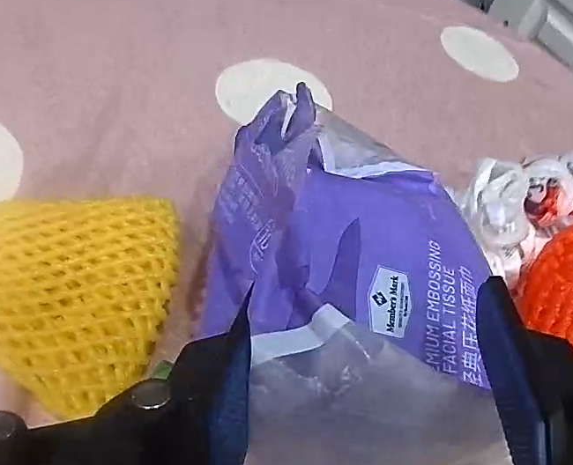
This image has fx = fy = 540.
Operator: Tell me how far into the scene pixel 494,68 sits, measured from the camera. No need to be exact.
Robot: ~39cm
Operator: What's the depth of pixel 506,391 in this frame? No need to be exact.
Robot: ~9cm
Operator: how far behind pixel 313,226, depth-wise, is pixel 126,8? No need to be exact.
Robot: ~20cm
